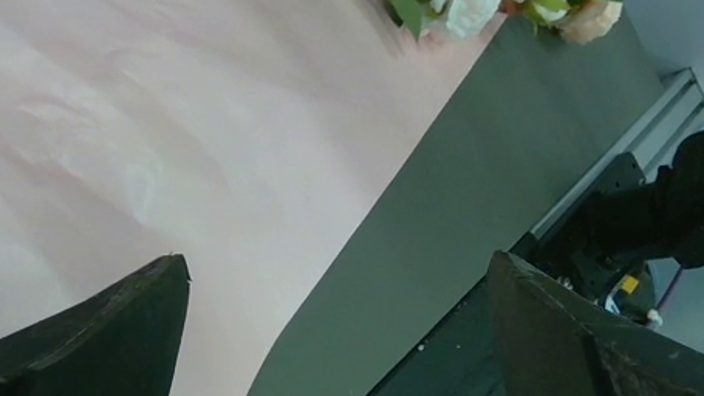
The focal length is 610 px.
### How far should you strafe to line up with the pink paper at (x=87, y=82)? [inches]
left 5.0 in

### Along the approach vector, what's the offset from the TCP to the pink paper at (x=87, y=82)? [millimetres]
~159 mm

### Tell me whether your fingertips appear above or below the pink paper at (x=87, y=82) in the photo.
below

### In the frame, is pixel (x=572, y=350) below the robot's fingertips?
yes

